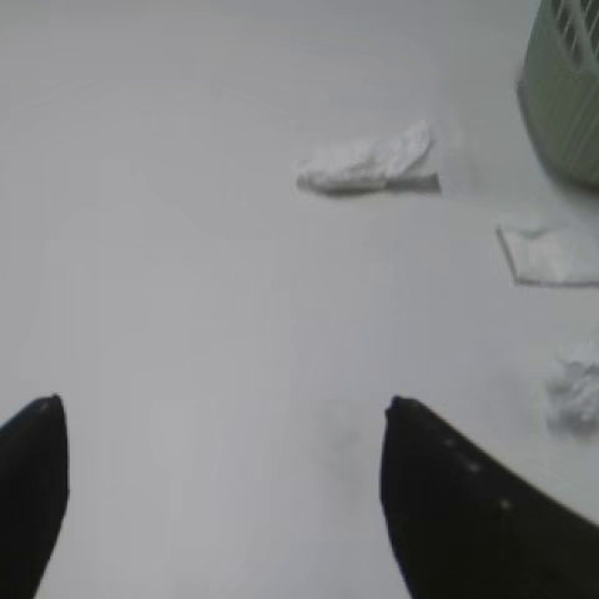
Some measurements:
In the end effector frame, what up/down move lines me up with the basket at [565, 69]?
2.4 in up
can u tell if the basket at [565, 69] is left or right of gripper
Right
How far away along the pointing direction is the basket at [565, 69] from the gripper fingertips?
12.5 in
